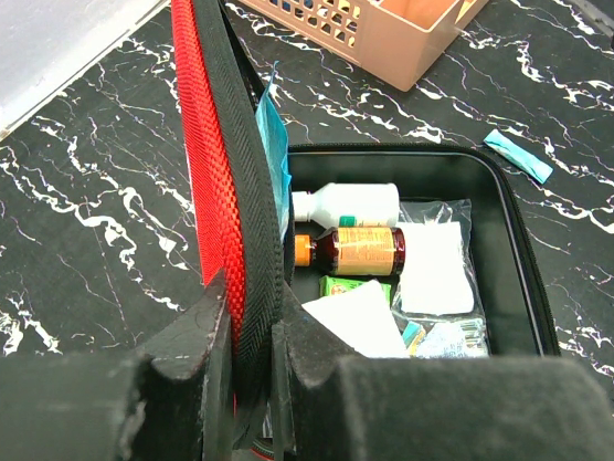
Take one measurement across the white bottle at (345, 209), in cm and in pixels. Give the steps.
Actual size ≈ 4.0 cm
Endpoints: (345, 184), (345, 226)
Size in the image = 226 - 184 = 42 px
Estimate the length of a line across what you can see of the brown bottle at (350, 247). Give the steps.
Actual size ≈ 4.1 cm
Endpoints: (350, 228), (350, 274)
Size in the image = 274 - 228 = 46 px
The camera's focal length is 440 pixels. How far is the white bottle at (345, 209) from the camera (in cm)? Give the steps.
Depth = focal length · actual size / size in the image = 440 · 4.0 / 42 = 41.9 cm
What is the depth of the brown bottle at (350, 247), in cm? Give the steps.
Depth = focal length · actual size / size in the image = 440 · 4.1 / 46 = 39.2 cm
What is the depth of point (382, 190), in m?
0.402
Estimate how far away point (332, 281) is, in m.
0.390
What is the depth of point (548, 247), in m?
0.423
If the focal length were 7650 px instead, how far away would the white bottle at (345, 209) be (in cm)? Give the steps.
Depth = focal length · actual size / size in the image = 7650 · 4.0 / 42 = 728.6 cm
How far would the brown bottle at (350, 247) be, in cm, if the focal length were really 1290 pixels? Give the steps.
Depth = focal length · actual size / size in the image = 1290 · 4.1 / 46 = 115.0 cm
